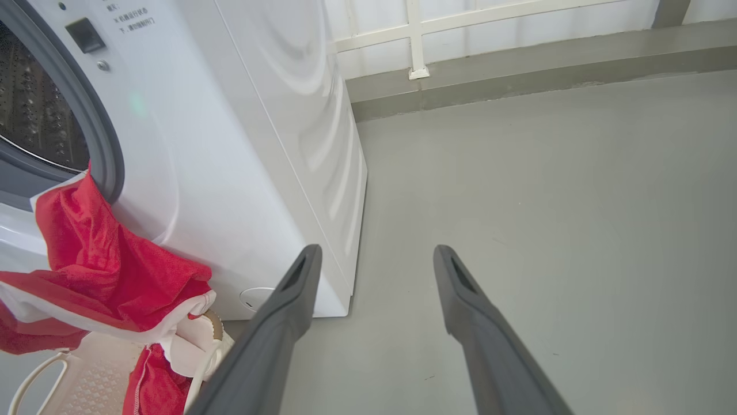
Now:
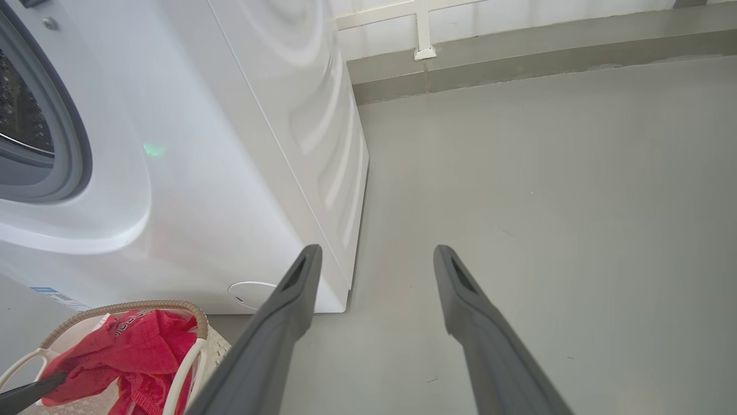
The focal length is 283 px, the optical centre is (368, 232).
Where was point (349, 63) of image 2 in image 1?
[348, 83]
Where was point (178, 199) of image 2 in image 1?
[202, 211]
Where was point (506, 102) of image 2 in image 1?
[496, 119]
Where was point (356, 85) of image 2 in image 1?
[354, 103]
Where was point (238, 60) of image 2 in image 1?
[258, 94]
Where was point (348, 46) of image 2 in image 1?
[346, 67]
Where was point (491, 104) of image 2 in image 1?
[482, 120]
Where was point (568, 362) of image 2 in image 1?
[554, 358]
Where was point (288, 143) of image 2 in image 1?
[298, 162]
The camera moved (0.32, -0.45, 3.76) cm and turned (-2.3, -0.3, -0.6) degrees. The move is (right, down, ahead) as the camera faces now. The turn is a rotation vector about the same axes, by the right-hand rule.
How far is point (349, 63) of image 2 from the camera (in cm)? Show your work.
Same point in image 1: (348, 83)
Lens distortion: small
With the camera's turn undone = (348, 83) rotated by (2.3, 0.3, 0.6) degrees = (351, 68)
Parallax in y = 68 − 63 = 5 px, too small to triangulate
Estimated depth ≈ 104.1 cm
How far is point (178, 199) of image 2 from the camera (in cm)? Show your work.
Same point in image 1: (202, 211)
Lens distortion: small
With the camera's turn undone = (202, 211) rotated by (2.3, 0.3, 0.6) degrees = (204, 198)
Parallax in x = 204 − 178 = 26 px
Pixels from centre = 204 − 368 = -164 px
Depth = (focal length × move right − pixels from centre × move ahead) ÷ parallax = (283 × 0.32 − (-164) × 3.76) ÷ 26 = (90.56 − (-616.64)) ÷ 26 = 707.2 ÷ 26 = 27.2 cm
